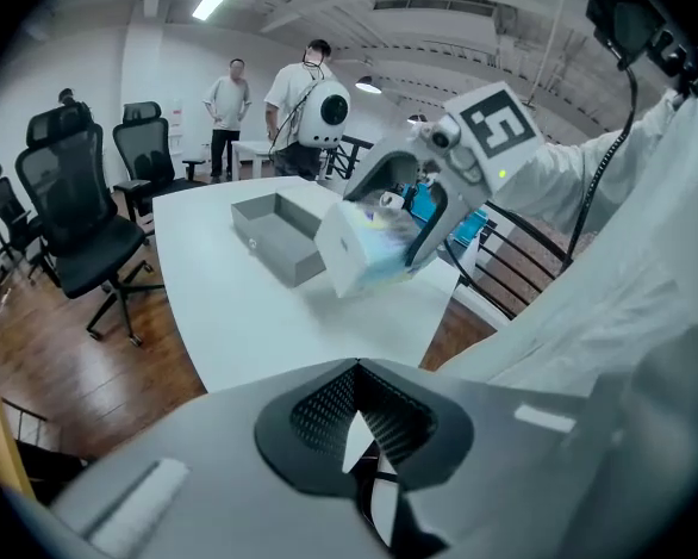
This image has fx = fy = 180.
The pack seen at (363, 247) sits 16.8 cm from the camera.
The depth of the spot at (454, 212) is 15.8 cm.
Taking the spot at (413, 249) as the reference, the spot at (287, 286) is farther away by 11.1 cm.
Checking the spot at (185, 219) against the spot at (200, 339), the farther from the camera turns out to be the spot at (185, 219).
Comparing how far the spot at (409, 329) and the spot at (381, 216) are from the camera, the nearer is the spot at (381, 216).
